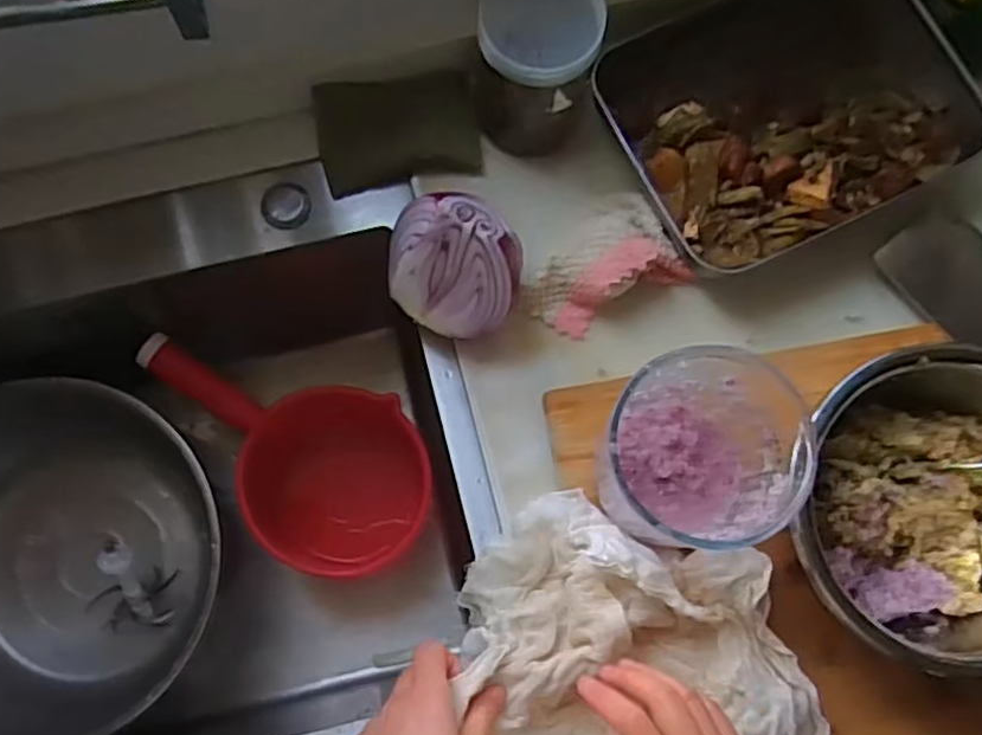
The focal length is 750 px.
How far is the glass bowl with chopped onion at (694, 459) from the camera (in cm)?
47.2
